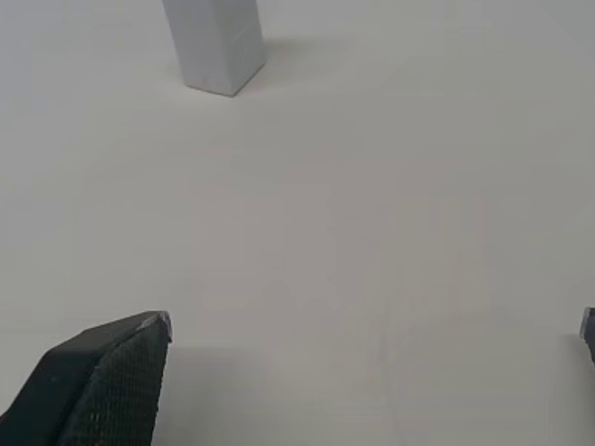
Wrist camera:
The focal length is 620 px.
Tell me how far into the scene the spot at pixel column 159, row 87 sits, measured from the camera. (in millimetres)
178
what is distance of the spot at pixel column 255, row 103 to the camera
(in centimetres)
17.0
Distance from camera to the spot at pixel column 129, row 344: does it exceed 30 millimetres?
Yes.
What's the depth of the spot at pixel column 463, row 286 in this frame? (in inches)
4.6
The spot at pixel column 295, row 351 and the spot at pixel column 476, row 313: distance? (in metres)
0.035
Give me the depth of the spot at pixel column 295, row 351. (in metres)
0.110
